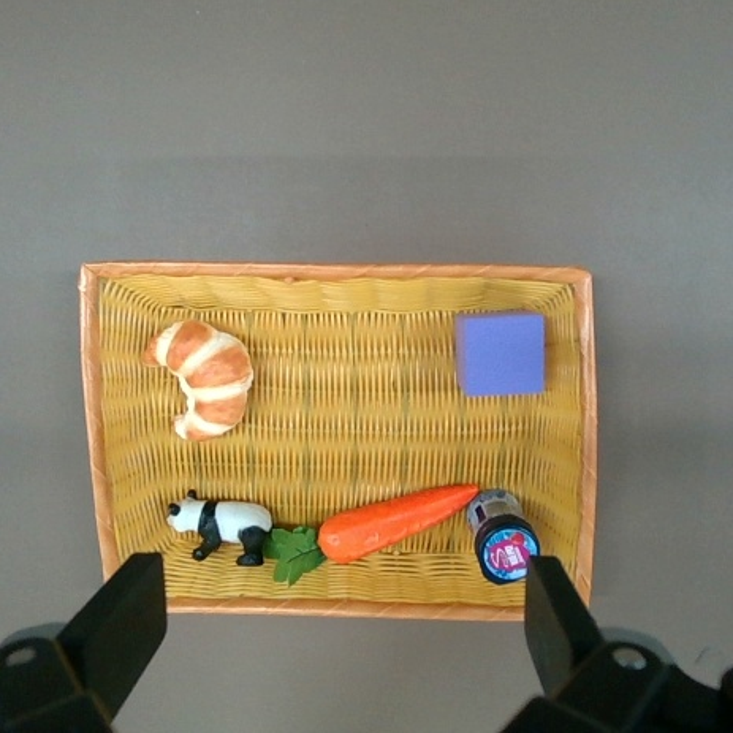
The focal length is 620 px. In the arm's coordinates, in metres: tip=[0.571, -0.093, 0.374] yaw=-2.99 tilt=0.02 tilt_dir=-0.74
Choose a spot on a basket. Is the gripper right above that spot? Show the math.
Basket: pixel (358, 417)
Spot straight below the gripper: (377, 400)
Offset right in the picture ≈ -0.016 m
Offset up in the picture ≈ -0.015 m
Picture right, in the arm's axes = (cos(yaw), sin(yaw)) = (cos(-2.99), sin(-2.99)) = (-0.989, -0.151)
Picture up, in the arm's axes = (-sin(yaw), cos(yaw)) = (0.151, -0.989)
Move = offset right × picture right + offset up × picture up = -0.016 × (-0.989, -0.151) + (-0.015) × (0.151, -0.989) = (0.014, 0.017) m
Target = tip + move = (0.571, -0.093) + (0.014, 0.017) = (0.585, -0.076) m
Distance to move = √(0.014² + 0.017²) = 0.022 m
Lined up (within 0.02 m)? 0.022 ≥ 0.02, so no
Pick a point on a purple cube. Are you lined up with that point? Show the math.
Purple cube: pixel (499, 345)
Spot straight below the gripper: (377, 400)
Offset right in the picture ≈ 0.096 m
Offset up in the picture ≈ 0.049 m
Picture right, in the arm's axes = (cos(yaw), sin(yaw)) = (cos(-2.99), sin(-2.99)) = (-0.989, -0.151)
Picture up, in the arm's axes = (-sin(yaw), cos(yaw)) = (0.151, -0.989)
Move = offset right × picture right + offset up × picture up = 0.096 × (-0.989, -0.151) + 0.049 × (0.151, -0.989) = (-0.088, -0.063) m
Target = tip + move = (0.571, -0.093) + (-0.088, -0.063) = (0.483, -0.156) m
Distance to move = √((-0.088)² + (-0.063)²) = 0.108 m
Lined up (within 0.02 m)? 0.108 ≥ 0.02, so no
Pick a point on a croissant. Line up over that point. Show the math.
Croissant: pixel (208, 360)
Spot straight below the gripper: (377, 400)
Offset right in the picture ≈ -0.132 m
Offset up in the picture ≈ 0.040 m
Picture right, in the arm's axes = (cos(yaw), sin(yaw)) = (cos(-2.99), sin(-2.99)) = (-0.989, -0.151)
Picture up, in the arm's axes = (-sin(yaw), cos(yaw)) = (0.151, -0.989)
Move = offset right × picture right + offset up × picture up = -0.132 × (-0.989, -0.151) + 0.040 × (0.151, -0.989) = (0.137, -0.020) m
Target = tip + move = (0.571, -0.093) + (0.137, -0.020) = (0.708, -0.113) m
Distance to move = √(0.137² + (-0.020)²) = 0.138 m
Lined up before the move (within 0.02 m)? 0.138 ≥ 0.02, so no
